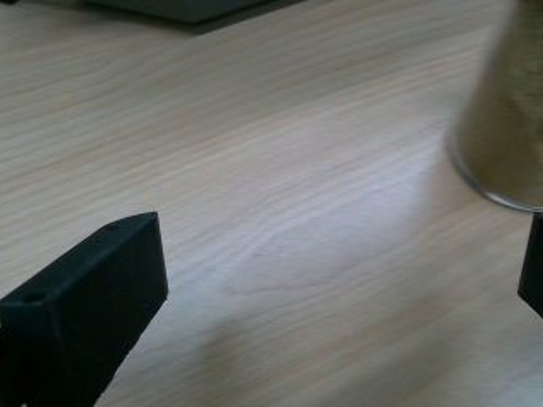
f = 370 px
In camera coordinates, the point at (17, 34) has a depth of 9.8 in.
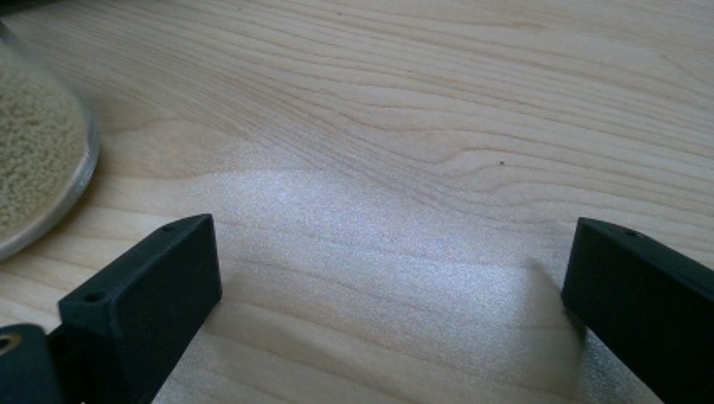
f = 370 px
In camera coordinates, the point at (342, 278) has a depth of 4.9 in.
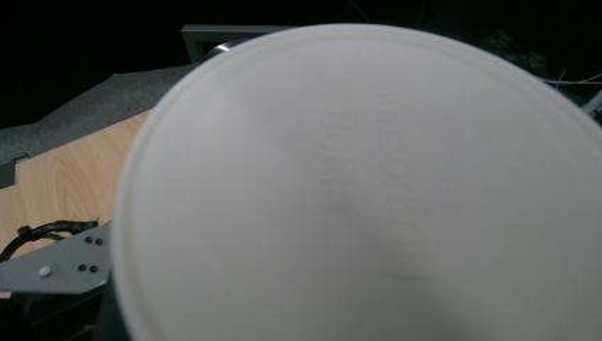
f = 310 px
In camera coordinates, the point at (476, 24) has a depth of 85.5 in.
